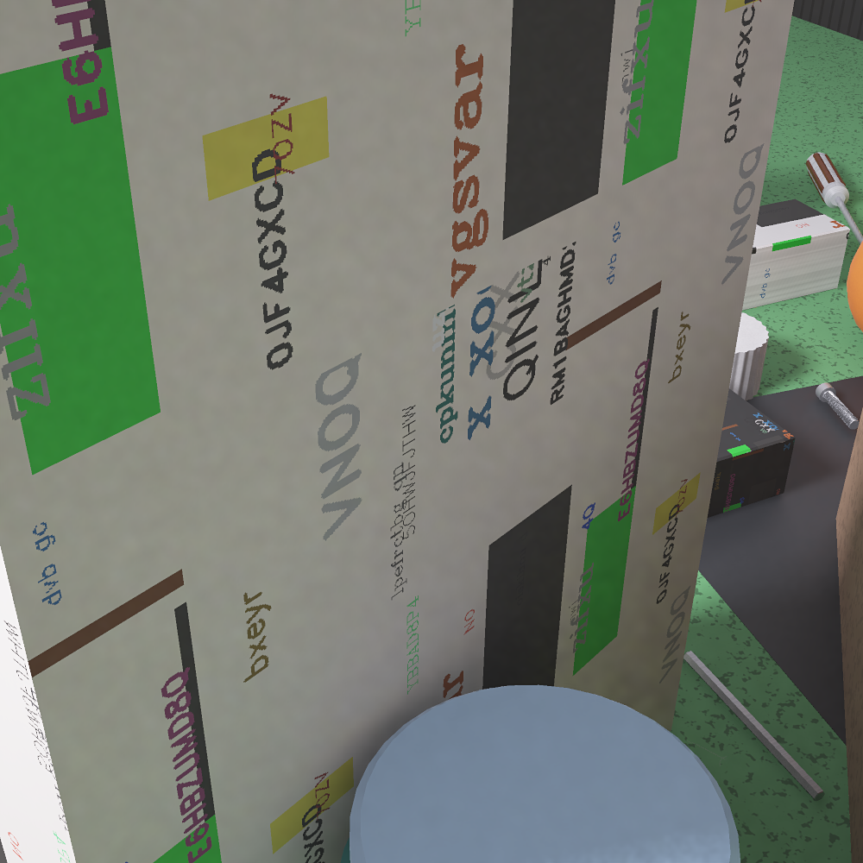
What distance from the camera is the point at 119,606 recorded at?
0.169m

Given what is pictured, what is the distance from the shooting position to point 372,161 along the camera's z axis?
17.5cm

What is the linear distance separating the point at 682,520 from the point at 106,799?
7.16 inches

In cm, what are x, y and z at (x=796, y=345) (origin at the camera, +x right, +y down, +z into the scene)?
(17.9, -4.2, 59.0)

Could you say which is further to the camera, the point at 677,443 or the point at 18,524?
the point at 677,443

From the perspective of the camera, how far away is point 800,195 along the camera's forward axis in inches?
29.62

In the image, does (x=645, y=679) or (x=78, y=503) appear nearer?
(x=78, y=503)

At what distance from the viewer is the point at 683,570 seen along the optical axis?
13.13 inches

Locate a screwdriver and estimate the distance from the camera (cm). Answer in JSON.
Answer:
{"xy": [831, 187], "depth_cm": 72.7}

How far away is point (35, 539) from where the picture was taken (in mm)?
153

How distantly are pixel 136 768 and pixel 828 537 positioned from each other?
341 millimetres

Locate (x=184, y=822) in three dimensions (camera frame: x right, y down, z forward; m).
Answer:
(-0.041, 0.065, 0.200)

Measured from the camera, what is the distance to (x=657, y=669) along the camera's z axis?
347 mm

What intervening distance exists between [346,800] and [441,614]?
4.1 centimetres

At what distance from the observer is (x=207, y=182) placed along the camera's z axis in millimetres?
153

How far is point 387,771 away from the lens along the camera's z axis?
224mm

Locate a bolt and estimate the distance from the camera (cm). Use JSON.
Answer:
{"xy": [836, 405], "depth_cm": 53.3}

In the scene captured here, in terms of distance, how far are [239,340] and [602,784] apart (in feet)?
0.365

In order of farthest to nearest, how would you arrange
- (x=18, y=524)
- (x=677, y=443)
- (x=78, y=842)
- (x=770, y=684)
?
(x=770, y=684)
(x=677, y=443)
(x=78, y=842)
(x=18, y=524)
